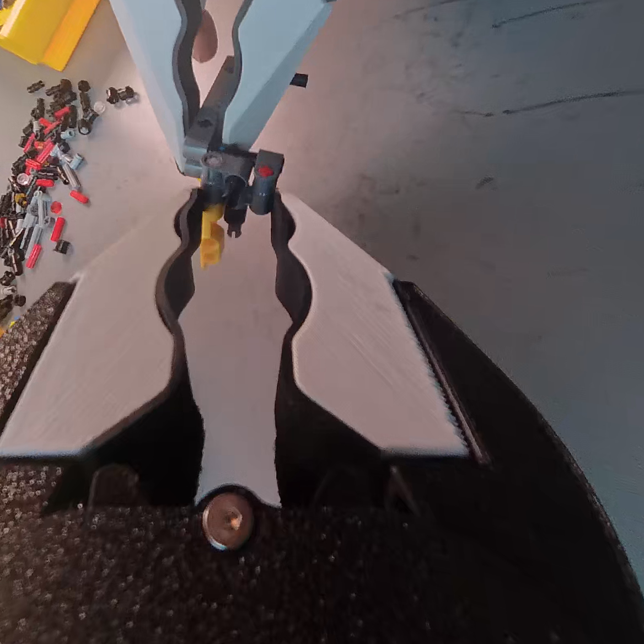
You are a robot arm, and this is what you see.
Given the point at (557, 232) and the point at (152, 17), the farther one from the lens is the point at (557, 232).
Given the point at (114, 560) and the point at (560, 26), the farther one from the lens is the point at (560, 26).
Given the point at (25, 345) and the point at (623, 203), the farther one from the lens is the point at (623, 203).
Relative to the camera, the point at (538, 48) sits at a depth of 16.0 centimetres.
